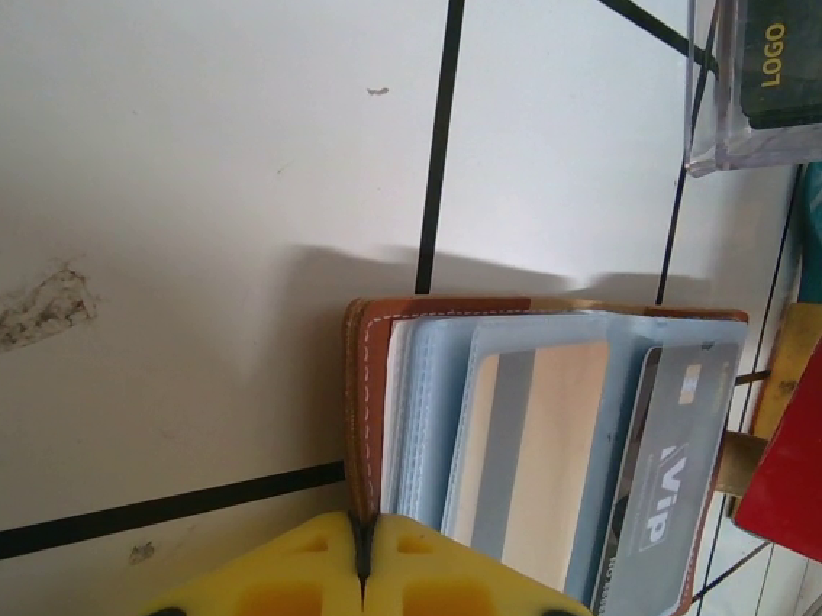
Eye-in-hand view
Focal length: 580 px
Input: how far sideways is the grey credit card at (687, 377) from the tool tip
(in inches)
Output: right by 3.4 in
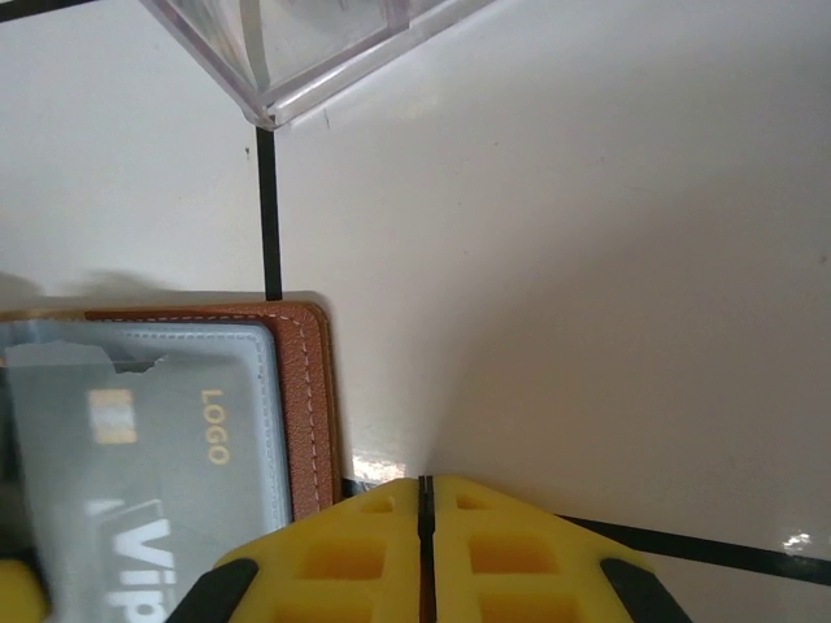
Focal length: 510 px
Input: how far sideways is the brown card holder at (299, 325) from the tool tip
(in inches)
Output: left by 0.9 in
